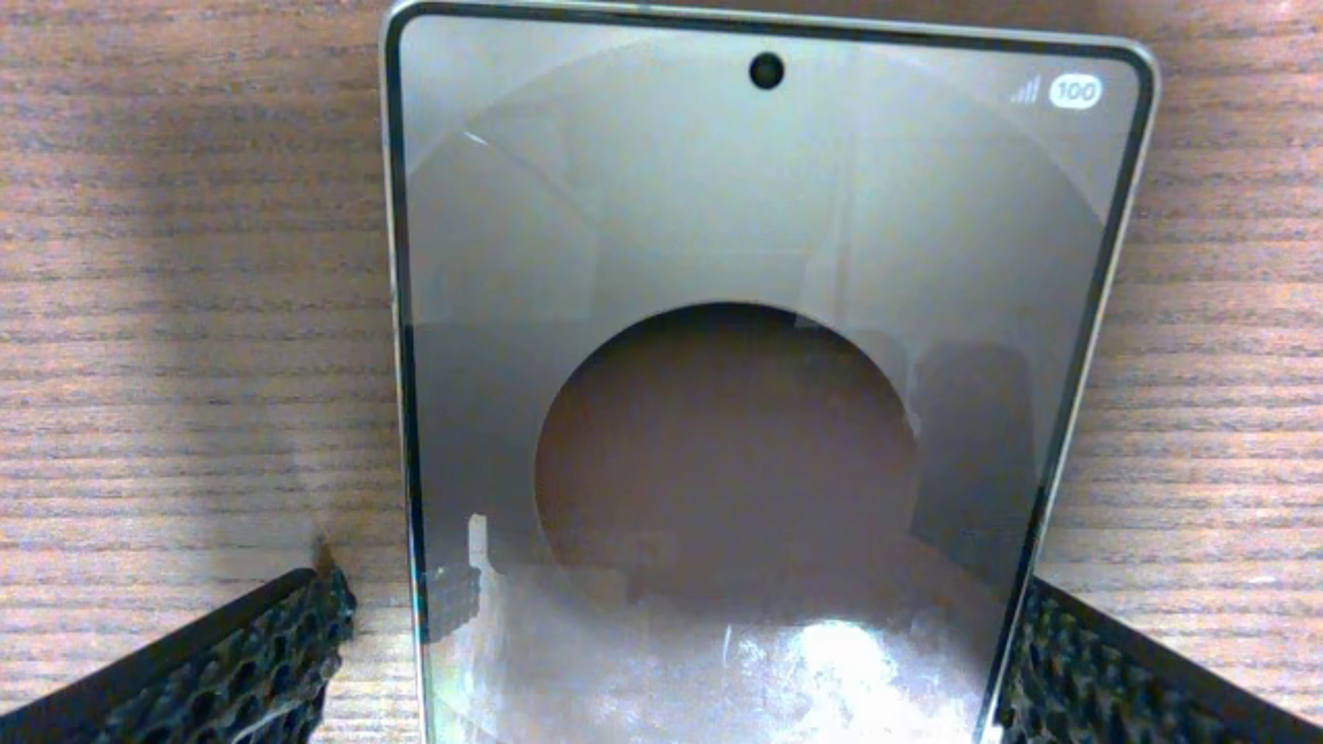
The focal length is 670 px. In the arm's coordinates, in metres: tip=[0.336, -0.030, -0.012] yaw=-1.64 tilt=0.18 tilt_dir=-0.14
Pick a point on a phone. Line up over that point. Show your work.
Phone: at (759, 220)
Going straight down, the gripper lands at: (660, 610)
Gap right in the picture: about 0.011 m
Gap up in the picture: about 0.055 m
Picture right, in the arm's axes = (cos(yaw), sin(yaw)) = (cos(-1.64), sin(-1.64)) = (-0.069, -0.998)
Picture up, in the arm's axes = (-sin(yaw), cos(yaw)) = (0.998, -0.069)
Move = gap right * picture right + gap up * picture up = 0.011 * (-0.069, -0.998) + 0.055 * (0.998, -0.069) = (0.054, -0.015) m
Target = tip + move = (0.336, -0.030) + (0.054, -0.015) = (0.390, -0.045) m
Distance to move = sqrt(0.054^2 + (-0.015)^2) = 0.056 m
Already lined up (within 0.02 m)? 0.056 >= 0.02, so no
